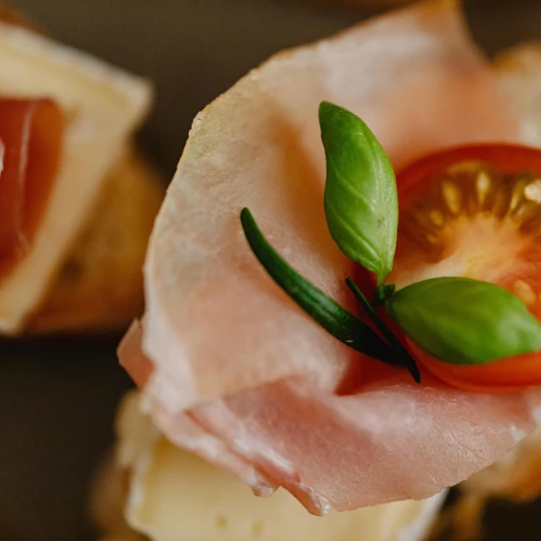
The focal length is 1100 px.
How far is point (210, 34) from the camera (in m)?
0.19
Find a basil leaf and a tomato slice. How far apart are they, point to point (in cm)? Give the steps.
Basil leaf: at (359, 191), depth ≈ 12.0 cm
Tomato slice: at (515, 250), depth ≈ 13.0 cm
Gap across the image ≈ 1.9 cm
Depth gap = 13.0 - 12.0 = 1.0 cm
Total distance = √(gap across the image² + depth gap²) = √(1.9² + 1.0²) = 2.1 cm
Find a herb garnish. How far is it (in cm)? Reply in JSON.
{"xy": [373, 247], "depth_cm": 12.1}
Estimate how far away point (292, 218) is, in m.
0.13
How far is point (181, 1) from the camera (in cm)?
19.4
